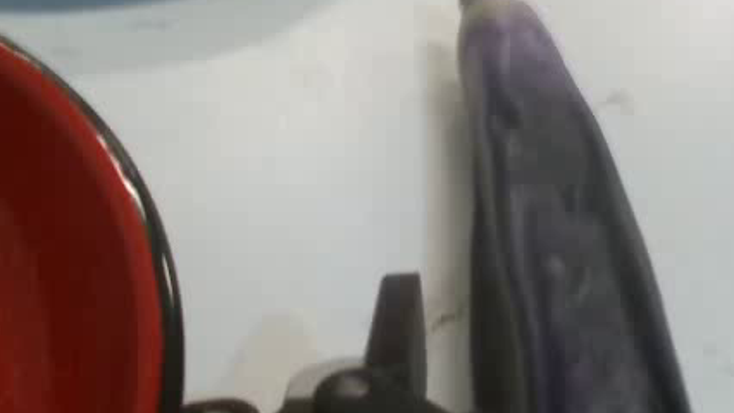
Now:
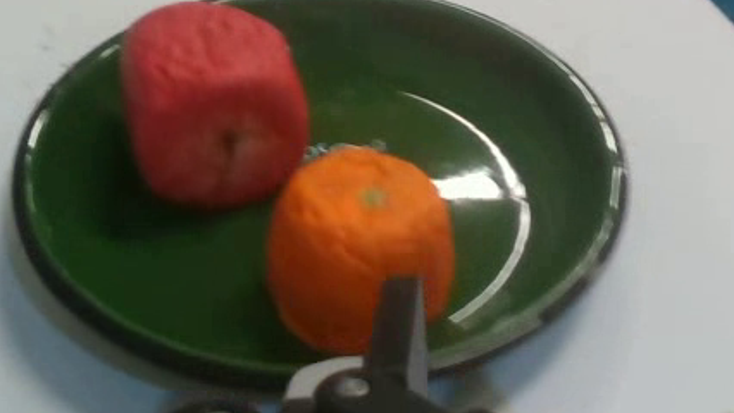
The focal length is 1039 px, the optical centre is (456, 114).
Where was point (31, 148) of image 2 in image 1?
out of view
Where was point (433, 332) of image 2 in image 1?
out of view
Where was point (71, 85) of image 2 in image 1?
out of view
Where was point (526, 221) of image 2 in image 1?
out of view
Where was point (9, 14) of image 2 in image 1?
out of view
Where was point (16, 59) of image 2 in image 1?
out of view
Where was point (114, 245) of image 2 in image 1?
out of view
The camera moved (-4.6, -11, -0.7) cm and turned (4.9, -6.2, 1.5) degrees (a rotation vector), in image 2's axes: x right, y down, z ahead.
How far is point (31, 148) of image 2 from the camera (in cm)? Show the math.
Same point in image 1: out of view, so can't triangulate
Estimated depth ≈ 38.2 cm
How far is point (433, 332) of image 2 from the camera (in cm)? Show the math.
Same point in image 1: out of view, so can't triangulate
Estimated depth ≈ 36.1 cm
